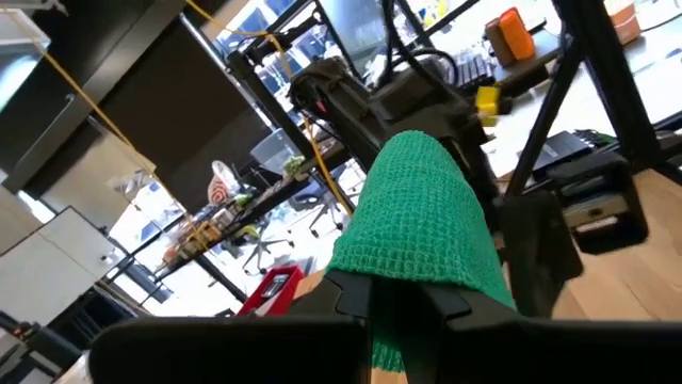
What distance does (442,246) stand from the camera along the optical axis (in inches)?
3.37

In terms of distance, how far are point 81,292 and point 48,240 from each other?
736 mm

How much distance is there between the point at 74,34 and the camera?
10.820 feet

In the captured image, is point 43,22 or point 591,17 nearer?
point 591,17

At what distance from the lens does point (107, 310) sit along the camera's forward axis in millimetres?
4317

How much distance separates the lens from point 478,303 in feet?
0.212

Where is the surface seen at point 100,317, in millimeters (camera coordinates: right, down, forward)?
(-3057, 1526, 4278)

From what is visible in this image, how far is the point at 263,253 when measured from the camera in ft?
12.215

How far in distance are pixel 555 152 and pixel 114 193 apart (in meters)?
4.761

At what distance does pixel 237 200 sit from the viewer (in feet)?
8.667

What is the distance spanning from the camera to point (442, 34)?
10.139 feet

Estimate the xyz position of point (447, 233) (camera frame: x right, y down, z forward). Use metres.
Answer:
(0.027, 0.010, 0.091)

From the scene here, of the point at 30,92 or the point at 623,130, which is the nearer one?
the point at 623,130

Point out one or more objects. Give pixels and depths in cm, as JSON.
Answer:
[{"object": "knitted green cloth", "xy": [421, 218], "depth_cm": 9.4}]

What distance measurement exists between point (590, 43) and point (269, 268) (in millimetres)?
3559

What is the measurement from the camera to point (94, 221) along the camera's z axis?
4339 millimetres

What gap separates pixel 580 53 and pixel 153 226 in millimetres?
4739

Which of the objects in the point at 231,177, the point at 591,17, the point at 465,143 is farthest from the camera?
the point at 231,177
